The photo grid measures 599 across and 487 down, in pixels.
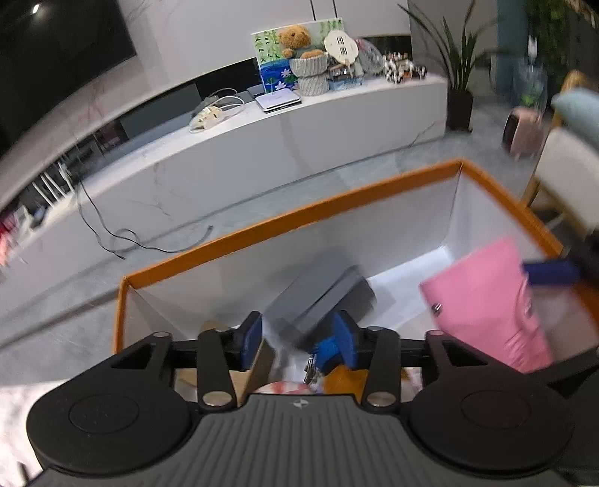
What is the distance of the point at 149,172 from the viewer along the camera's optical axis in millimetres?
879

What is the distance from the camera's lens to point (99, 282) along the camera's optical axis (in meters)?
0.967

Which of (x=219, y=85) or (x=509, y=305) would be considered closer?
(x=509, y=305)

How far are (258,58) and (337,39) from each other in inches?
13.07

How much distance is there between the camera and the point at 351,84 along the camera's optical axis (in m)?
0.967

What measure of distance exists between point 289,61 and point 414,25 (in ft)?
2.335

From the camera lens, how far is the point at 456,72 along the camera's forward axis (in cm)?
98.2

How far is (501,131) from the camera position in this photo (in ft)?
3.766

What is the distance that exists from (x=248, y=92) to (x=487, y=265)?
1.260 meters

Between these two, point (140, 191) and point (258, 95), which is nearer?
point (140, 191)

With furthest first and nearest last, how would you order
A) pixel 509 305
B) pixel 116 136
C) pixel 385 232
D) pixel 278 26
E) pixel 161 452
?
pixel 116 136, pixel 278 26, pixel 385 232, pixel 509 305, pixel 161 452

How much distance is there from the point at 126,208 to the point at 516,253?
1152mm

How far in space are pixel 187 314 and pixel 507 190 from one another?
45.58 inches

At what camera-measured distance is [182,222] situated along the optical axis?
107.6cm

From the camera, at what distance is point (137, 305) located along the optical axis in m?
0.192

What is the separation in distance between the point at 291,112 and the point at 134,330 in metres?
0.920

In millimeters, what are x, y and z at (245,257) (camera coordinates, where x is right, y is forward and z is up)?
(-41, 208, -5)

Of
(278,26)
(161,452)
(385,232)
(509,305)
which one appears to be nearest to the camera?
(161,452)

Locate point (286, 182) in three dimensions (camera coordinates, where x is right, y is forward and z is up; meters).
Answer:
(-0.054, 1.110, 0.278)

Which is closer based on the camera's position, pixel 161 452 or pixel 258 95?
pixel 161 452

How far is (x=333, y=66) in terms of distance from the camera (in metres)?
0.932

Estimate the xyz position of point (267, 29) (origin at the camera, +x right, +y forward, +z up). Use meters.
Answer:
(-0.133, 0.855, 0.886)

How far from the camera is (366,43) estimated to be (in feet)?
3.176
